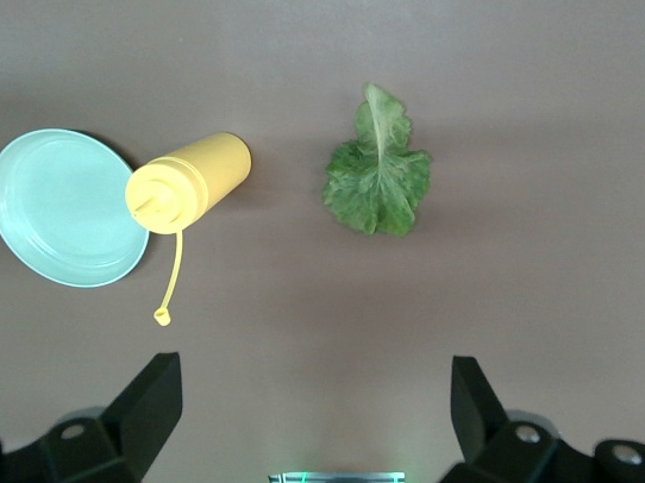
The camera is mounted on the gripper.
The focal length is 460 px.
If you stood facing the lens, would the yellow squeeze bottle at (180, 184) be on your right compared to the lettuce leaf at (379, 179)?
yes
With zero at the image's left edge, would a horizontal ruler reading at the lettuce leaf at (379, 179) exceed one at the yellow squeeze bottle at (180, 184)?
yes
